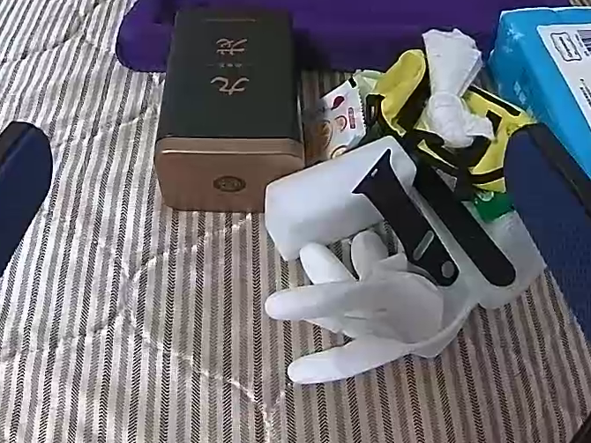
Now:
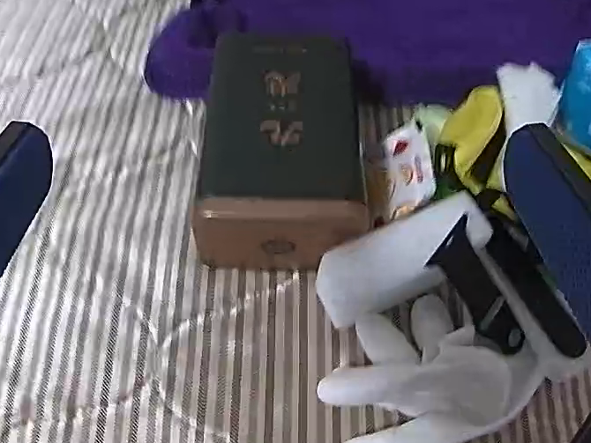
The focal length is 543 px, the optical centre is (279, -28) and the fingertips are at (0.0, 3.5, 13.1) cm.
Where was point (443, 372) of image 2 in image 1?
[376, 288]
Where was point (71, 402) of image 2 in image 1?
[53, 334]
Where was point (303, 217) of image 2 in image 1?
[248, 153]
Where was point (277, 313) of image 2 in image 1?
[233, 248]
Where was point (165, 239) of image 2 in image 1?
[135, 188]
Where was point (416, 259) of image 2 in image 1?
[346, 190]
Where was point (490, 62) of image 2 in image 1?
[419, 29]
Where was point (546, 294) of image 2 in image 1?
[476, 231]
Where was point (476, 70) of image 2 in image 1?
[408, 38]
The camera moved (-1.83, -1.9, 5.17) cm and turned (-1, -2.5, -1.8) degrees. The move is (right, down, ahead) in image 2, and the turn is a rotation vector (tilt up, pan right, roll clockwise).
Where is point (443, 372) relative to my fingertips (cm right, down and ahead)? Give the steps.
Same point in image 1: (376, 288)
Lens distortion: too large to triangulate
Depth: about 17.8 cm
Right of the camera: about 7.0 cm
Down from the camera: about 17.2 cm
From the fingertips = (right, down, depth) - fingertips = (7.0, 17.2, 17.8) - (0.0, 3.5, 13.1) = (7.0, 13.7, 4.7) cm
Between the fingers? no
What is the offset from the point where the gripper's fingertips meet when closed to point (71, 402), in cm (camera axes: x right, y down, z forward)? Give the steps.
Same point in image 1: (53, 334)
Lens distortion: too large to triangulate
Depth: about 18.7 cm
Right of the camera: about -10.2 cm
Down from the camera: about 21.0 cm
From the fingertips = (right, down, depth) - fingertips = (-10.2, 21.0, 18.7) - (0.0, 3.5, 13.1) = (-10.2, 17.5, 5.6) cm
Between the fingers? no
